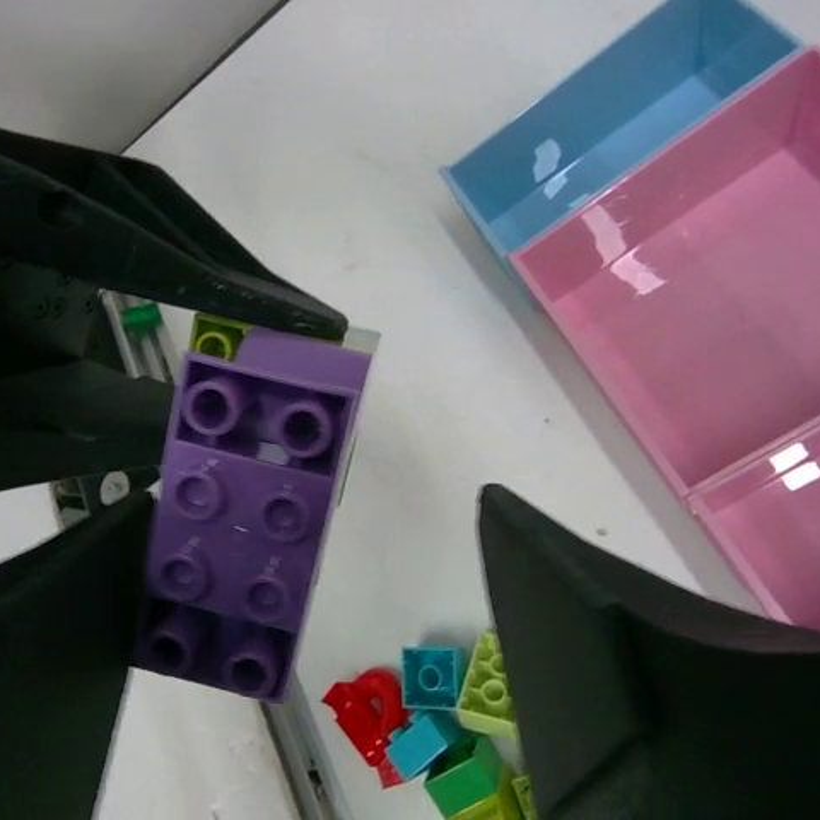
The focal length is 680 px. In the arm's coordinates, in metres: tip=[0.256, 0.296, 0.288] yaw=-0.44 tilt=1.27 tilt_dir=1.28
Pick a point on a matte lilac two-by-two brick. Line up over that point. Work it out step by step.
Matte lilac two-by-two brick: pixel (257, 451)
Spot straight below the gripper: (317, 502)
Error right in the image ≈ 0.001 m
Error up in the image ≈ 0.004 m
Image right, in the arm's axes = (cos(yaw), sin(yaw)) = (cos(-0.44), sin(-0.44)) = (0.905, -0.426)
Image up, in the arm's axes = (-sin(yaw), cos(yaw)) = (0.426, 0.905)
Move = error right × image right + error up × image up = 0.001 × (0.905, -0.426) + 0.004 × (0.426, 0.905) = (0.003, 0.003) m
Goal = tip + move = (0.256, 0.296) + (0.003, 0.003) = (0.259, 0.299) m
Distance to move = √(0.003² + 0.003²) = 0.004 m
Lined up to begin with (within 0.02 m)? 0.004 < 0.02, so yes
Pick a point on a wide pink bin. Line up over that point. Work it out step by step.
Wide pink bin: pixel (716, 289)
Spot straight below the gripper: (317, 502)
Error right in the image ≈ 0.114 m
Error up in the image ≈ 0.160 m
Image right, in the arm's axes = (cos(yaw), sin(yaw)) = (cos(-0.44), sin(-0.44)) = (0.905, -0.426)
Image up, in the arm's axes = (-sin(yaw), cos(yaw)) = (0.426, 0.905)
Move = error right × image right + error up × image up = 0.114 × (0.905, -0.426) + 0.160 × (0.426, 0.905) = (0.171, 0.096) m
Goal = tip + move = (0.256, 0.296) + (0.171, 0.096) = (0.427, 0.392) m
Distance to move = √(0.171² + 0.096²) = 0.196 m
Lined up to begin with (within 0.02 m)? 0.196 ≥ 0.02, so no
